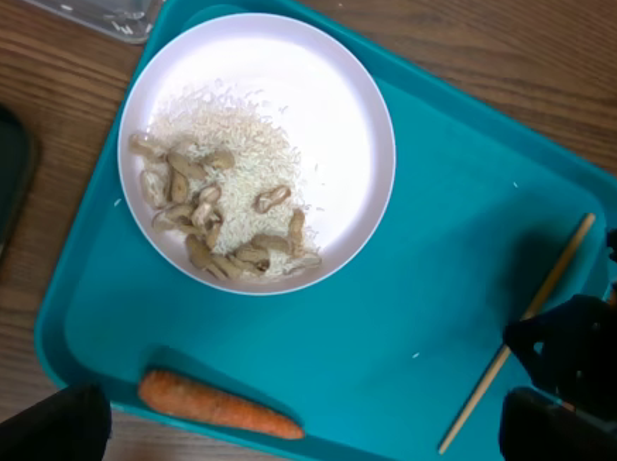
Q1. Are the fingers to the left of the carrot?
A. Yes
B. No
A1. B

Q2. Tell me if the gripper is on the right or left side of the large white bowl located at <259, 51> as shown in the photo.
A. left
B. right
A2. B

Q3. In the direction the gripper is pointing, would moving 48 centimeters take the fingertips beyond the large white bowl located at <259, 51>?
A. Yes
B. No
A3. A

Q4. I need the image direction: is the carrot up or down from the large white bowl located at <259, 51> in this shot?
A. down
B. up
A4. A

